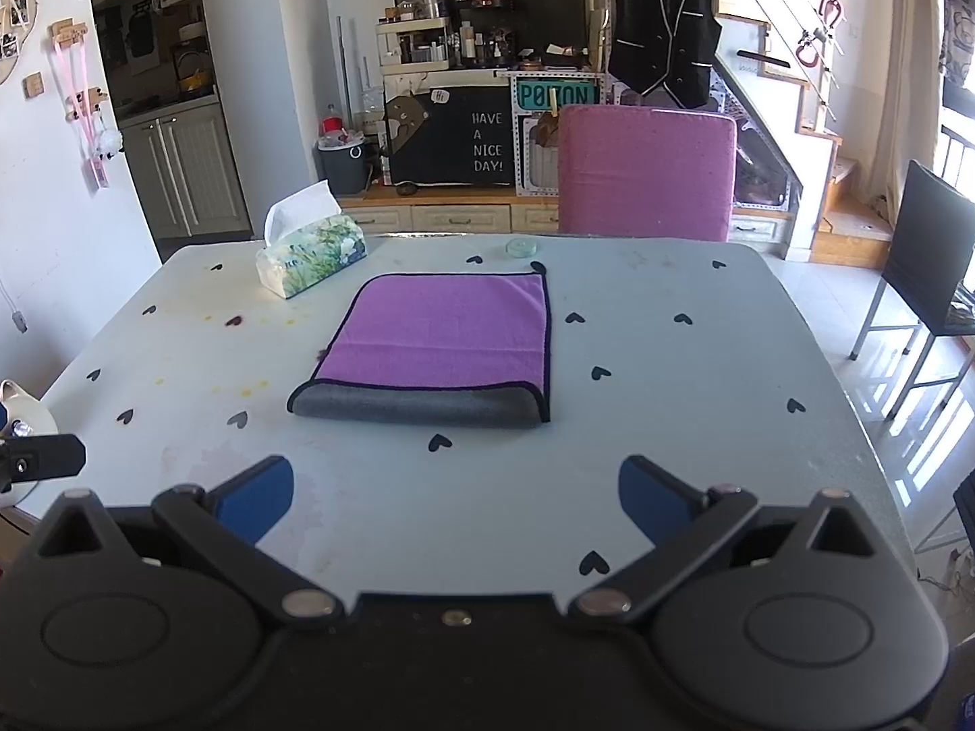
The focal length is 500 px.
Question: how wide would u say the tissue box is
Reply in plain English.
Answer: Approximately 0.095 m.

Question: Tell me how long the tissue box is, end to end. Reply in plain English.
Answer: It's 0.191 m long.

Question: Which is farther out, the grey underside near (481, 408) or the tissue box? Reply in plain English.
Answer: I think the tissue box.

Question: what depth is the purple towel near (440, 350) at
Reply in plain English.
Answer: It's about 0.656 m away.

